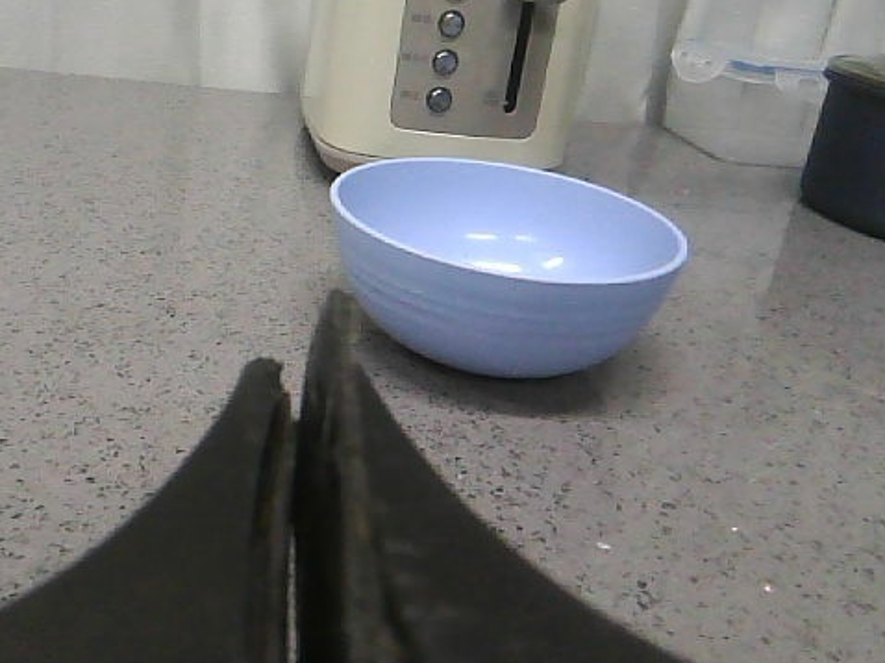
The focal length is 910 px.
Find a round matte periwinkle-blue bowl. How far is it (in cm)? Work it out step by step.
Pixel: (560, 293)
Edge pixels: (338, 238), (660, 302)
Span in pixels = √((660 − 338)² + (302 − 238)²) = 328 px
Physical span ≈ 11.3 cm
Distance from the camera = focal length × physical span ÷ span in pixels = 910 × 11.3 ÷ 328 = 31.4 cm
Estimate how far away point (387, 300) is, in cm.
32.0
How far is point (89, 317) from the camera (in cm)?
35.4
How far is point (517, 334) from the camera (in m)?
0.30
